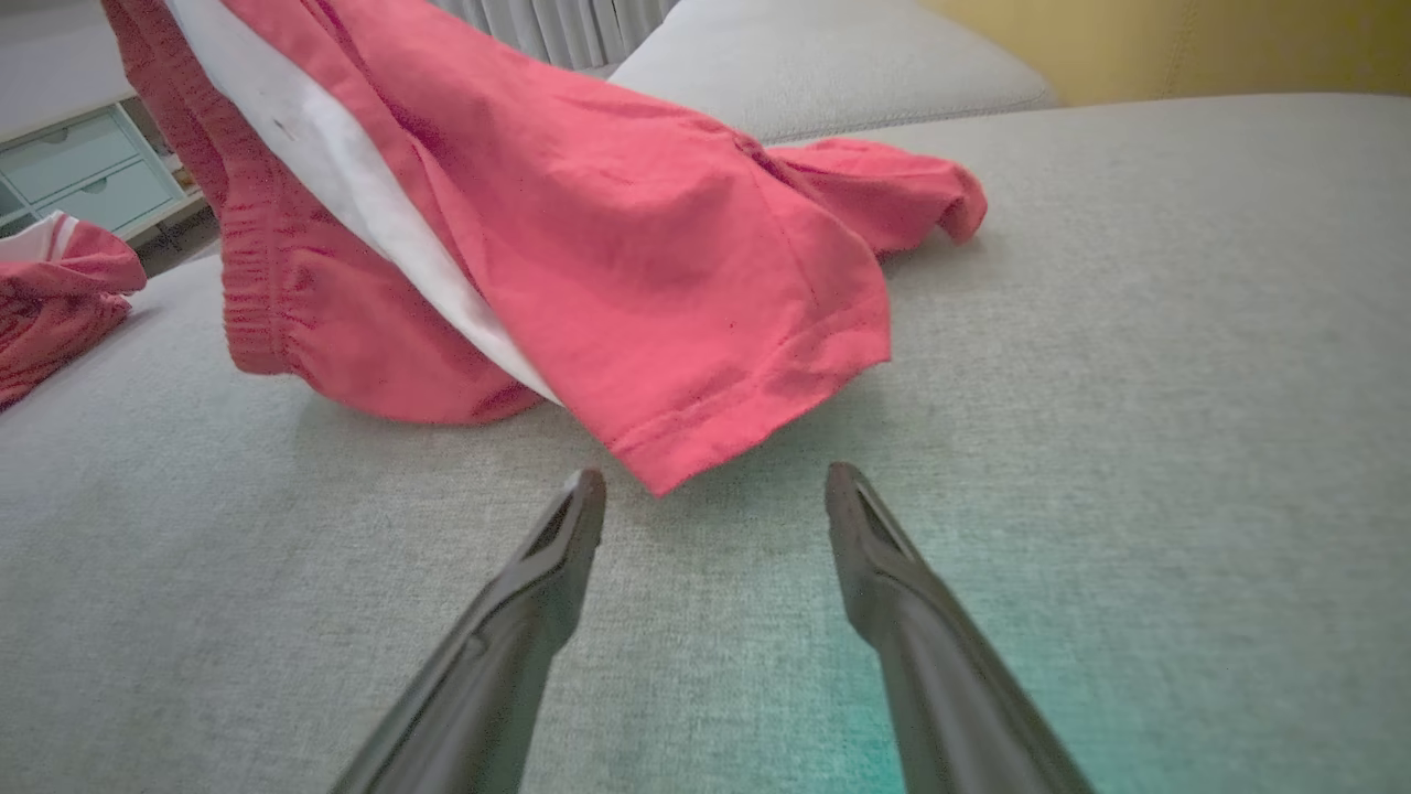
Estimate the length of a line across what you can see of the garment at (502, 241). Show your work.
Actual size ≈ 13.2 cm
Edge pixels: (447, 421), (556, 68)
Apparent size = √((556 − 447)² + (421 − 68)²) = 369 px
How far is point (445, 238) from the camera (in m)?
0.169
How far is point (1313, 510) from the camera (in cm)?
12.5
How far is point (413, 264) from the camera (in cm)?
16.4
